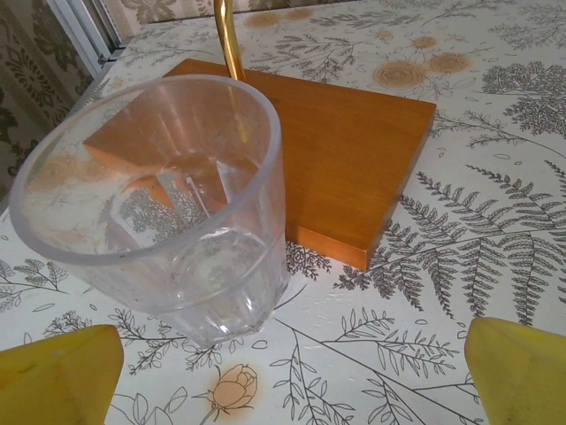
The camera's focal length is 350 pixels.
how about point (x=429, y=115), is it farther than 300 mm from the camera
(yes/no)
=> No
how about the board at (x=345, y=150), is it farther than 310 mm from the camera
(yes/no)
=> No
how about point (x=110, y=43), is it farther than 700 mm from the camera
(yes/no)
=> No
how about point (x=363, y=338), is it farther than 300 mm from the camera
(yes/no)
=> No
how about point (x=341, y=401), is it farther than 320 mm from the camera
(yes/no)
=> No
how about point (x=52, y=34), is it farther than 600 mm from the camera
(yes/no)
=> No
